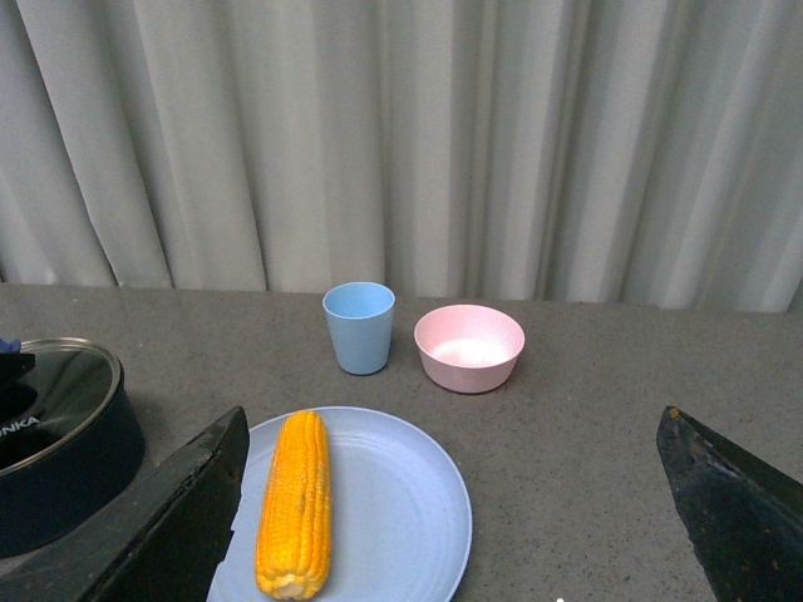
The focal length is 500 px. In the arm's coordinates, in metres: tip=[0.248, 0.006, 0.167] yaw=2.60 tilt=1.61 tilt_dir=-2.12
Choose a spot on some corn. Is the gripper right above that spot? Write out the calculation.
Corn: at (294, 539)
Spot straight below the gripper: below the picture
Error right in the picture ≈ -0.085 m
Error up in the picture ≈ 0.144 m
Picture right, in the arm's axes = (cos(yaw), sin(yaw)) = (cos(2.60), sin(2.60)) = (-0.857, 0.516)
Picture up, in the arm's axes = (-sin(yaw), cos(yaw)) = (-0.516, -0.857)
Move = error right × picture right + error up × picture up = -0.085 × (-0.857, 0.516) + 0.144 × (-0.516, -0.857) = (-0.001, -0.167) m
New position = tip + move = (0.248, 0.006) + (-0.001, -0.167) = (0.247, -0.161) m
Distance to move = √((-0.001)² + (-0.167)²) = 0.167 m
Lined up (within 0.02 m)? 0.167 ≥ 0.02, so no
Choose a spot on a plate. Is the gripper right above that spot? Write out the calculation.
Plate: at (399, 496)
Spot straight below the gripper: below the picture
Error right in the picture ≈ -0.016 m
Error up in the picture ≈ 0.215 m
Picture right, in the arm's axes = (cos(yaw), sin(yaw)) = (cos(2.60), sin(2.60)) = (-0.857, 0.516)
Picture up, in the arm's axes = (-sin(yaw), cos(yaw)) = (-0.516, -0.857)
Move = error right × picture right + error up × picture up = -0.016 × (-0.857, 0.516) + 0.215 × (-0.516, -0.857) = (-0.097, -0.193) m
New position = tip + move = (0.248, 0.006) + (-0.097, -0.193) = (0.151, -0.187) m
Distance to move = √((-0.097)² + (-0.193)²) = 0.216 m
Lined up (within 0.02 m)? 0.216 ≥ 0.02, so no
